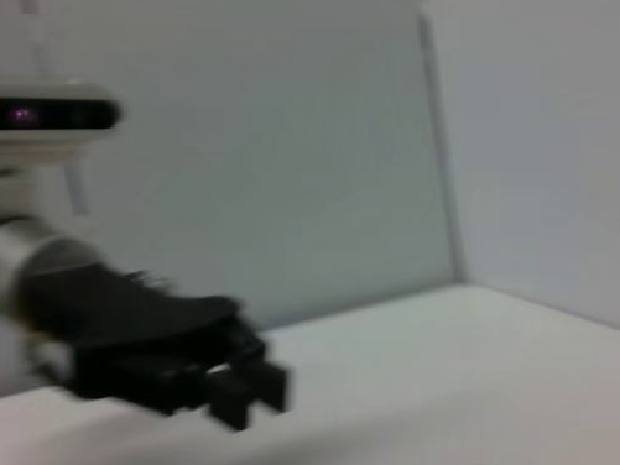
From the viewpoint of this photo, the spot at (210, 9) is 0.744 m away.
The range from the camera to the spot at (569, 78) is 0.657 m.
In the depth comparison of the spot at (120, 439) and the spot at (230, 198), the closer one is the spot at (120, 439).
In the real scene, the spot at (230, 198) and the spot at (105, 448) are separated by 0.306 m, point to point.
